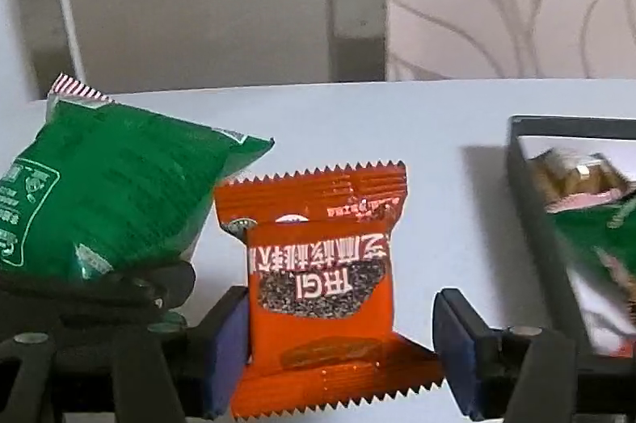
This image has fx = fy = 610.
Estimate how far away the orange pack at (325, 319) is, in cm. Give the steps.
Actual size ≈ 5.3 cm
Opposite edges: (305, 172), (337, 402)
Size in pixels = sqrt((337 - 305)^2 + (402 - 172)^2) = 232 px
Distance = focal length * actual size / size in pixels = 610 * 5.3 / 232 = 13.9 cm
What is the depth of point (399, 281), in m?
0.327
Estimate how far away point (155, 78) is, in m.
0.621
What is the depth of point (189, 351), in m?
0.096
